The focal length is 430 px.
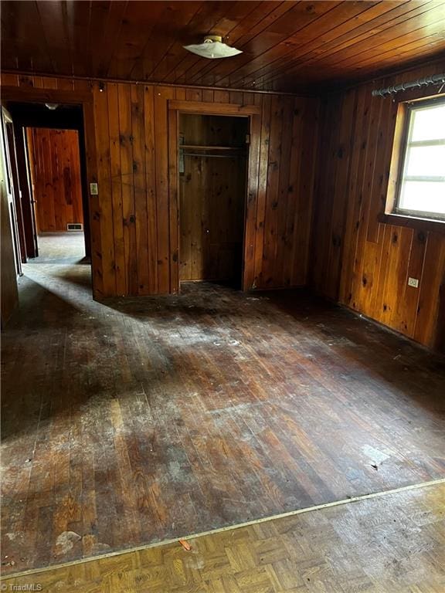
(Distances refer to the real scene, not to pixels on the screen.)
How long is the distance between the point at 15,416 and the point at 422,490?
2256 millimetres

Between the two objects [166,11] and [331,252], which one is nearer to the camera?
[166,11]

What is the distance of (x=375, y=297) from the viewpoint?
14.2 feet

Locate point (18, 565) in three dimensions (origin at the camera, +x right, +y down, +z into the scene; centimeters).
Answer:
(-75, 99, 158)

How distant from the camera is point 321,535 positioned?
174cm

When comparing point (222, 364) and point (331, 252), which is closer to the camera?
point (222, 364)

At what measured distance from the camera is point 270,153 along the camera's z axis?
5.11m

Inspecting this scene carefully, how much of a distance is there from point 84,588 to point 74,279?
15.7 ft

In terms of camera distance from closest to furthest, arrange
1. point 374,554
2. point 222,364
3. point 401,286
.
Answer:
1. point 374,554
2. point 222,364
3. point 401,286

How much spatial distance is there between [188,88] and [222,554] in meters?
4.44

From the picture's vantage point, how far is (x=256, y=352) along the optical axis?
3.57 meters

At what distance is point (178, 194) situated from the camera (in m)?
4.94

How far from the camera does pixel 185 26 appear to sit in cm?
274

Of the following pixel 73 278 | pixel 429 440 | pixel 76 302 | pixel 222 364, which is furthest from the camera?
pixel 73 278

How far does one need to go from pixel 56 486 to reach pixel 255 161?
413 centimetres

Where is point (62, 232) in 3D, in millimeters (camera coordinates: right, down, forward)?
(-3747, -1490, 10000)

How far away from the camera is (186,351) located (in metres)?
3.55

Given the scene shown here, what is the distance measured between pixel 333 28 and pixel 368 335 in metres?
2.53

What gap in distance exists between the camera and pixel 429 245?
11.9 ft

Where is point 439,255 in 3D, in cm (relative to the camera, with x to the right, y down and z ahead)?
(179, -34, 354)

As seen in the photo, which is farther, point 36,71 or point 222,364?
point 36,71

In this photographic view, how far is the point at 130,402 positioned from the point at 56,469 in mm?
700

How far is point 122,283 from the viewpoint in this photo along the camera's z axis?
16.4 ft
